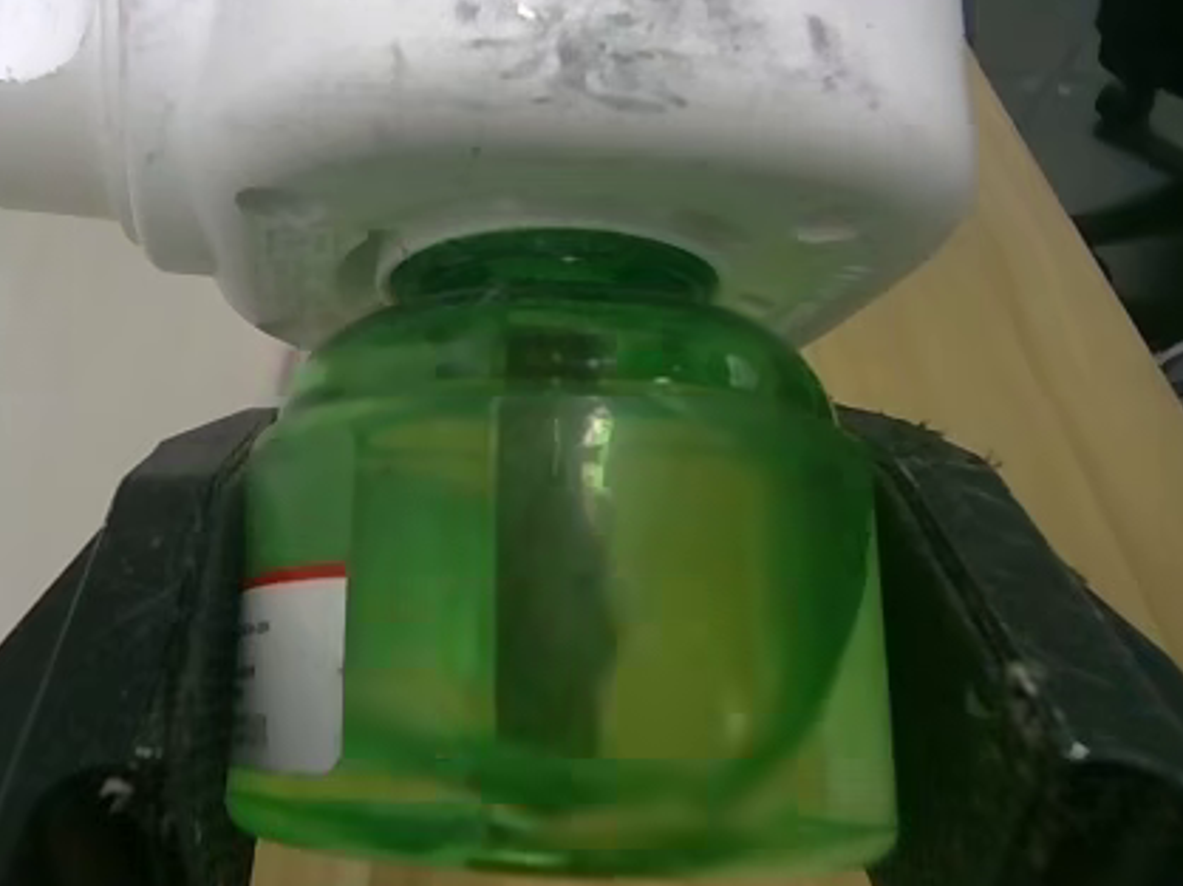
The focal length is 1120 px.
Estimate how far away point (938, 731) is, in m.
0.067
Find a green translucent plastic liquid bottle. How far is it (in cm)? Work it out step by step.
Pixel: (683, 561)
Edges: (561, 233), (561, 870)
Span in the image = 870 - 233 = 637 px
True span ~ 3.7 cm
Depth = focal length * true span / span in the image = 1120 * 3.7 / 637 = 6.5 cm
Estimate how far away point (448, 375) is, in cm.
6.7
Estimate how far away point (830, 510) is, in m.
0.067
